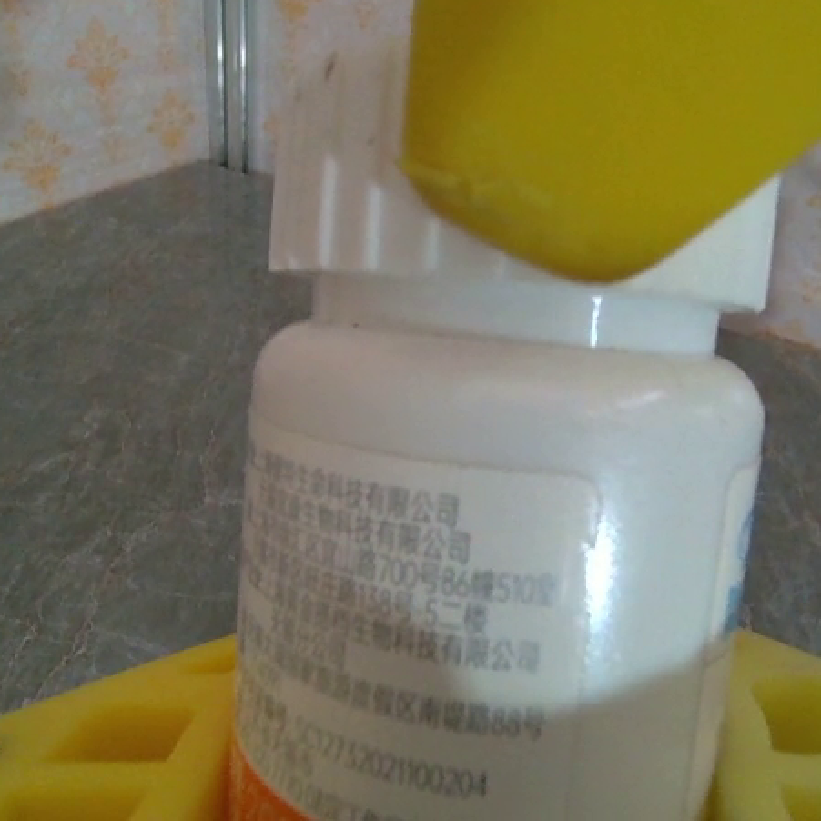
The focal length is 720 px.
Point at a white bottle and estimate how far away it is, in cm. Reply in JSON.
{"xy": [501, 474], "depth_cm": 5.0}
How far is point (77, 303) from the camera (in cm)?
44.3
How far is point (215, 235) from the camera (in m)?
0.551
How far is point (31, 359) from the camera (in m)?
0.389
